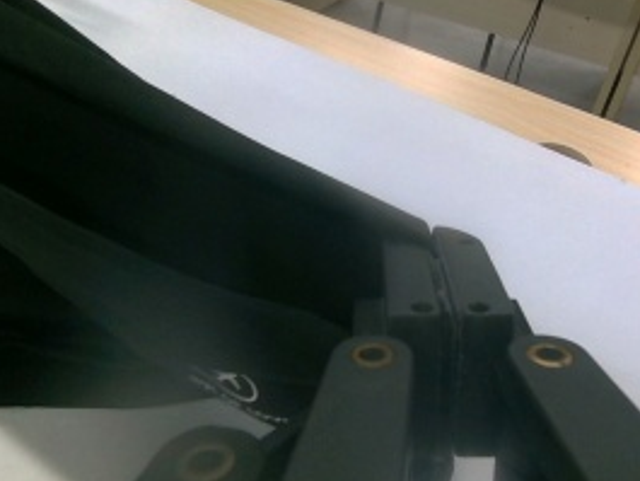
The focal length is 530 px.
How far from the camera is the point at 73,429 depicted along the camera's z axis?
219 millimetres

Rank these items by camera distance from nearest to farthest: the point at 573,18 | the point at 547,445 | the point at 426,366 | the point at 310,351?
1. the point at 547,445
2. the point at 426,366
3. the point at 310,351
4. the point at 573,18

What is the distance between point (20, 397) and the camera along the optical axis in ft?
0.751

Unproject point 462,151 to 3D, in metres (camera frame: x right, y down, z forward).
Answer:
(0.095, -0.059, 0.340)

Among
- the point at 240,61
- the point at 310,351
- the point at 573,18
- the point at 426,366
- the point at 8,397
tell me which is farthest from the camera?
the point at 573,18

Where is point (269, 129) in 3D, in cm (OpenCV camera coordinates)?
(-3.3, -7.5, 35.9)

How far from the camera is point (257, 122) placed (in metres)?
0.365

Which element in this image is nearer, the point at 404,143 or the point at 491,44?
the point at 404,143

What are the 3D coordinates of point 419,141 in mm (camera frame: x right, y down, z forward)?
(67, -67, 347)

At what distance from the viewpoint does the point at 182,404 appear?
0.223m

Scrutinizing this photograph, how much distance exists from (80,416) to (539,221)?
247 millimetres

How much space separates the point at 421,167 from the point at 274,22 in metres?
0.273

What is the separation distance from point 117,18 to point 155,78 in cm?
11.6

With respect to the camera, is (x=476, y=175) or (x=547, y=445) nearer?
(x=547, y=445)

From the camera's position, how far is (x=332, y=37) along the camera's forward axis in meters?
0.498

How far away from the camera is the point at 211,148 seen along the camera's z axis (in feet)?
0.444

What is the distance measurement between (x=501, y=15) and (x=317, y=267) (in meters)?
1.425

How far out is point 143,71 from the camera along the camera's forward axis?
0.414 metres

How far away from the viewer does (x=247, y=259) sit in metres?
0.145

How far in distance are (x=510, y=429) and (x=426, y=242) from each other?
48 millimetres

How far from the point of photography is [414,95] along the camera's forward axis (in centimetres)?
38.8

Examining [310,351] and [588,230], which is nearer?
[310,351]

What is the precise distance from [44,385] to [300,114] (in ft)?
0.744
